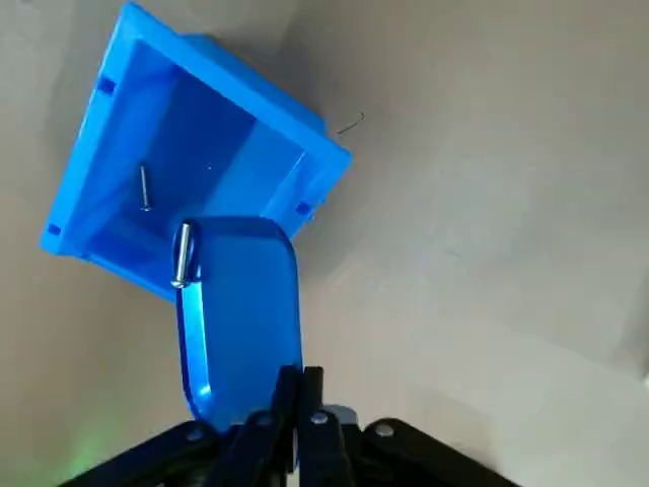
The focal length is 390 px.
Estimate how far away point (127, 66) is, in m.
0.166
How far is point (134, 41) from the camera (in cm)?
16.1
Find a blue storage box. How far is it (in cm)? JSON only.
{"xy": [218, 132], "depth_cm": 25.4}
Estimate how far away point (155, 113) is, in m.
0.232
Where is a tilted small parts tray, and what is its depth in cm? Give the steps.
Location: (244, 303)
Edges: (177, 326), (299, 320)
Size in the image = sqrt((299 - 177)^2 + (326 - 320)^2) = 122 px
True size: about 5.0 cm
Depth = focal length * true size / size in the image = 390 * 5.0 / 122 = 16.0 cm
